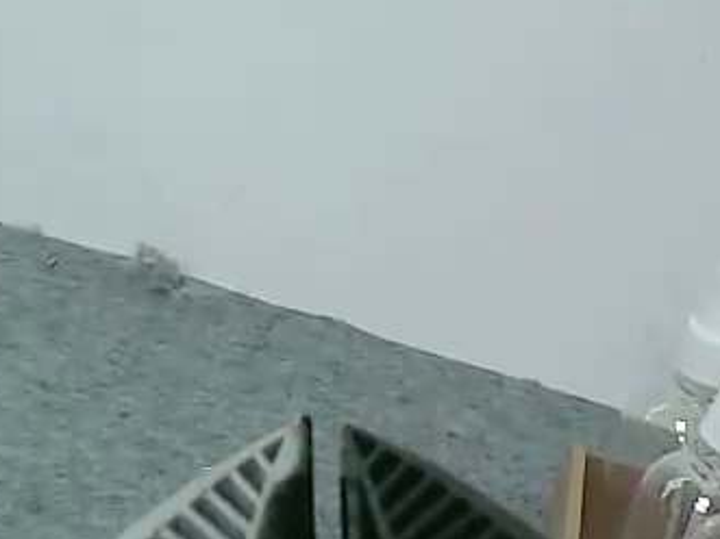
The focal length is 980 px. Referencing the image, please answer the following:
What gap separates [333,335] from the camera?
1.683 ft

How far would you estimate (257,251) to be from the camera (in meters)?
0.524

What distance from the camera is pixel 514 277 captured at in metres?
0.496

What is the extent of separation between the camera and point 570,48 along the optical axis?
0.444 m

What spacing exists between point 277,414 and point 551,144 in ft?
0.592

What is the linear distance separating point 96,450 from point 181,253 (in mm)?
160

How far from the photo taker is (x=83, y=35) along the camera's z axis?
1.625 feet

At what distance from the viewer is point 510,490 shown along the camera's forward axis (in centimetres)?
42.8

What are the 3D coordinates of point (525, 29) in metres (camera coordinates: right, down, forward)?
(0.075, -0.110, 0.445)

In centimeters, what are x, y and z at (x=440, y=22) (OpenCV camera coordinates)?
(3.7, -11.4, 45.2)

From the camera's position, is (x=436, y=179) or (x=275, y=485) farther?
(x=436, y=179)

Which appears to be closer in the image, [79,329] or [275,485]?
[275,485]

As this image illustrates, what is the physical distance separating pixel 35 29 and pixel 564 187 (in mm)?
273

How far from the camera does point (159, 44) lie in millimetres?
488

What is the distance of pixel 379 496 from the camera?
0.109 m

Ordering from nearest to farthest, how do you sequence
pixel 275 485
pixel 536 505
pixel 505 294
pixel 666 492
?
pixel 275 485 → pixel 666 492 → pixel 536 505 → pixel 505 294

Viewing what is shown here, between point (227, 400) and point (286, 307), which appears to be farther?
point (286, 307)

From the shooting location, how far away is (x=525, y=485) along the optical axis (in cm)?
43.2

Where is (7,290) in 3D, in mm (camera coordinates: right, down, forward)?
(-171, 10, 490)

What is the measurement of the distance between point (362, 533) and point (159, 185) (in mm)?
428

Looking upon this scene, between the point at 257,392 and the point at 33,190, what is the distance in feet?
0.599

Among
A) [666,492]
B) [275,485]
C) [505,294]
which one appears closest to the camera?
[275,485]

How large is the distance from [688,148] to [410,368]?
0.572 feet
